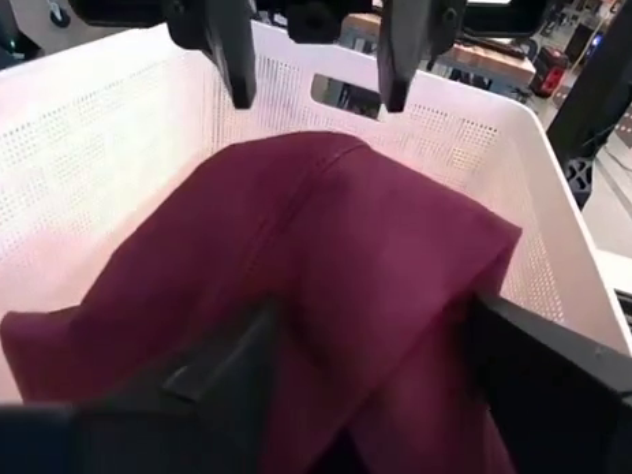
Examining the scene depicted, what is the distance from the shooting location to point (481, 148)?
14.91 inches

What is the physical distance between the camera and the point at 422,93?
1.207ft

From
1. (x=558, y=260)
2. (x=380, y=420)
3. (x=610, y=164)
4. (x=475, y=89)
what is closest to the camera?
(x=380, y=420)

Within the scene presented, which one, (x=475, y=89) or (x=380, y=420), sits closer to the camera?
(x=380, y=420)

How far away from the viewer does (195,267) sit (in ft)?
0.383

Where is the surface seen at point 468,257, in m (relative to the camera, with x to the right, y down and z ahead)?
(0.035, 0.005, 0.099)

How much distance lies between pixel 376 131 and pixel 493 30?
21.6cm

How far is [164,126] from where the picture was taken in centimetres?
34.9

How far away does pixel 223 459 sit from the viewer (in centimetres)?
6.7

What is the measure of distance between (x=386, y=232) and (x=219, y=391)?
5.3 cm

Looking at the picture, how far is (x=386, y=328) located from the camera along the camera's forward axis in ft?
0.310

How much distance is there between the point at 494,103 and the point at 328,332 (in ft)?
1.061

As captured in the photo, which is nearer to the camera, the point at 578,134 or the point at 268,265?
the point at 268,265

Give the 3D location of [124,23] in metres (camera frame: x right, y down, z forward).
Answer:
(-0.075, -0.084, 0.176)

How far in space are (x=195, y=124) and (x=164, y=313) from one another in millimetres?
307

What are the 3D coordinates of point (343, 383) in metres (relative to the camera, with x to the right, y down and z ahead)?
(0.006, 0.032, 0.097)

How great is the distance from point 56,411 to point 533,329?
0.076m

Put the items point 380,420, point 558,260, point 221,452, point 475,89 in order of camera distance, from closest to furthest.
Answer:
point 221,452 → point 380,420 → point 558,260 → point 475,89

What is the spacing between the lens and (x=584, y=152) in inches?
15.35

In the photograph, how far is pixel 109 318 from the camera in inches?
4.78

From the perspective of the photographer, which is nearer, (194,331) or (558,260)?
(194,331)

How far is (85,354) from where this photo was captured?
0.403 ft

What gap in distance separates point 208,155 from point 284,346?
14.12 inches
